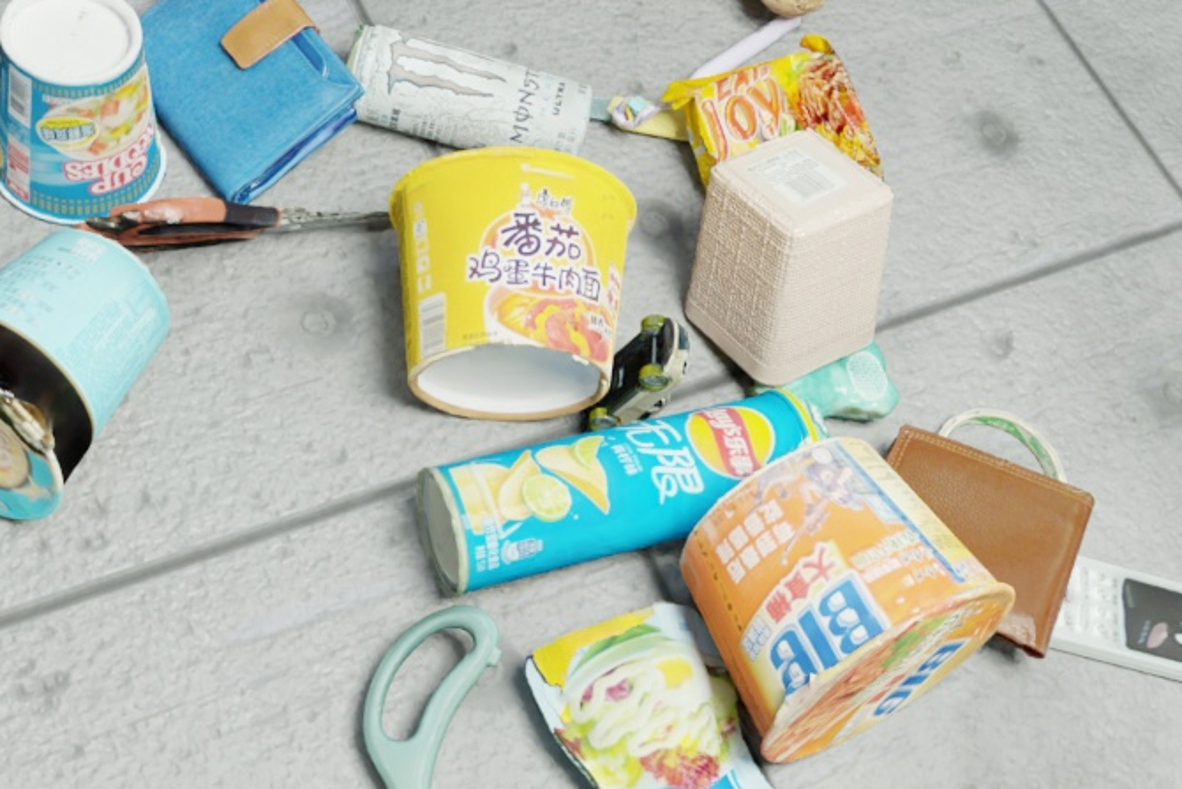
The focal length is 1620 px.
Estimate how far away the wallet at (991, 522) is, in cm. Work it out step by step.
Endpoints: (900, 429), (1044, 655)
Actual span ≈ 15.1 cm
Apparent span = √((1044 − 900)² + (655 − 429)²) = 268 px
Depth = focal length × actual span ÷ apparent span = 1620 × 15.1 ÷ 268 = 91.3 cm
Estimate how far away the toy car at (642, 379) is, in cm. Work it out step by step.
Endpoints: (664, 315), (594, 430)
Actual span ≈ 7.4 cm
Apparent span = √((664 − 594)² + (430 − 315)²) = 135 px
Depth = focal length × actual span ÷ apparent span = 1620 × 7.4 ÷ 135 = 88.8 cm
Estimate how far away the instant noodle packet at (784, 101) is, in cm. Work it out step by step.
Endpoints: (693, 157), (859, 98)
Actual span ≈ 11.2 cm
Apparent span = √((859 − 693)² + (157 − 98)²) = 176 px
Depth = focal length × actual span ÷ apparent span = 1620 × 11.2 ÷ 176 = 103.1 cm
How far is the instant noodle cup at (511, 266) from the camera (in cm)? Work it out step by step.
Endpoints: (511, 146), (511, 421)
Actual span ≈ 15.0 cm
Apparent span = 421 − 146 = 275 px
Depth = focal length × actual span ÷ apparent span = 1620 × 15.0 ÷ 275 = 88.4 cm
